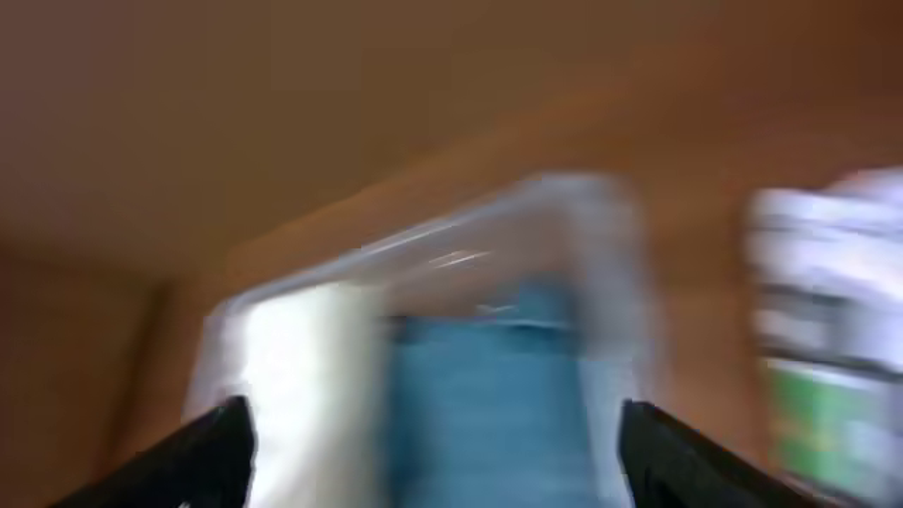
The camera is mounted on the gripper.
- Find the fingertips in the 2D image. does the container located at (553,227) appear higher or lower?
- higher
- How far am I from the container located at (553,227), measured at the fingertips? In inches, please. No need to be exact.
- about 14 inches
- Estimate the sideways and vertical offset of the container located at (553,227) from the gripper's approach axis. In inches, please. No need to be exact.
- right 4 inches, down 3 inches
